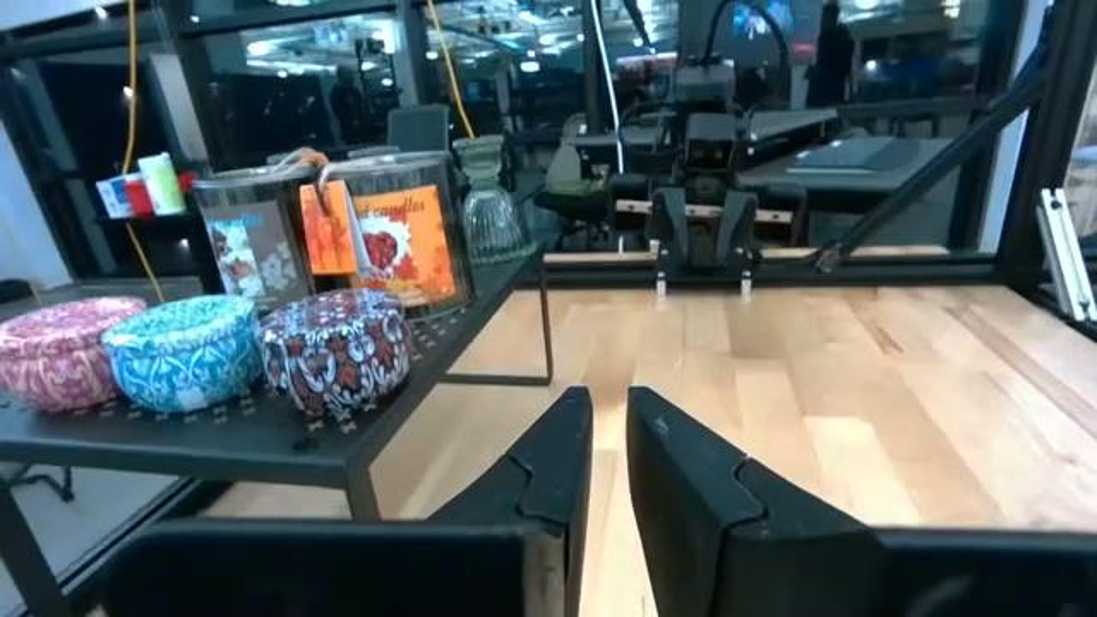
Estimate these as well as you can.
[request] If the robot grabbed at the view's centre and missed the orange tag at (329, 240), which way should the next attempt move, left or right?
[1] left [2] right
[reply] [1]
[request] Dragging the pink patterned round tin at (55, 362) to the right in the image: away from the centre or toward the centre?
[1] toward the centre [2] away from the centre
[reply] [1]
